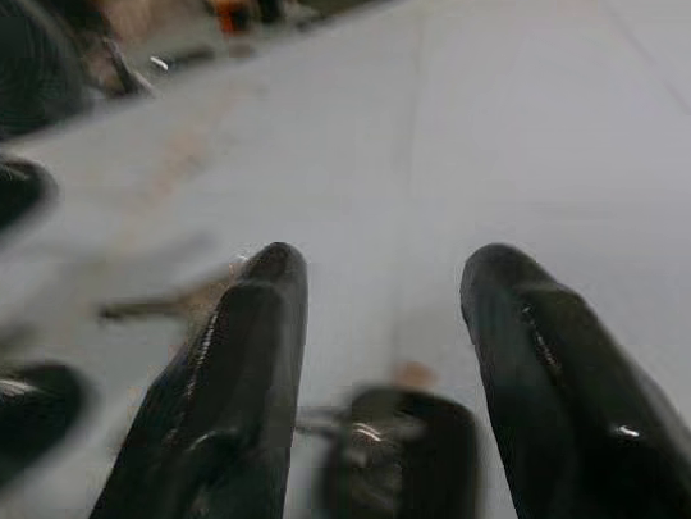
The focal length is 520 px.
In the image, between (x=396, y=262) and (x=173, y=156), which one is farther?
(x=173, y=156)

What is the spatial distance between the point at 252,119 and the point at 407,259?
147mm

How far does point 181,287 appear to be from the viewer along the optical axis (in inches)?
7.46

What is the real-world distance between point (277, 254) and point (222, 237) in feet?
0.374

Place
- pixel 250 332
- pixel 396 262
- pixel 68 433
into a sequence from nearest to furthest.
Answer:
pixel 250 332 < pixel 68 433 < pixel 396 262

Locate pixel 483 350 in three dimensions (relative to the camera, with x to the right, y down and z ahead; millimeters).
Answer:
(25, 16, 94)

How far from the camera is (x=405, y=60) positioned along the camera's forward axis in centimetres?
29.4

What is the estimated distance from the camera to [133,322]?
18.1 cm

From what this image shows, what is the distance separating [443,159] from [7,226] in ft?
0.509

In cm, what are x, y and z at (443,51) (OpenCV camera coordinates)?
(5.7, -12.1, 29.3)

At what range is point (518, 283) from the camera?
8.1cm

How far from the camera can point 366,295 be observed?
166mm

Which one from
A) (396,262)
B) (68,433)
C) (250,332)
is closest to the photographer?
(250,332)

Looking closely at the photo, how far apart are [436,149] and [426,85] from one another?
6.4cm

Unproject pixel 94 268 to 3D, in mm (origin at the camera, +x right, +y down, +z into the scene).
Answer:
(-101, 3, 209)

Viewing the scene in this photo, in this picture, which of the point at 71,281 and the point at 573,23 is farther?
the point at 573,23

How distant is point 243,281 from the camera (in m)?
0.081

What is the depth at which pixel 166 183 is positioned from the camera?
24.8cm

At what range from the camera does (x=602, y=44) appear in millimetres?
262

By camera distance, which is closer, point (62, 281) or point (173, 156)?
point (62, 281)

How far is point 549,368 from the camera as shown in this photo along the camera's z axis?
0.212 ft

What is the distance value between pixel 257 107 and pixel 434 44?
113 millimetres

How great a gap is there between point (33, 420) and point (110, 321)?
0.074 meters
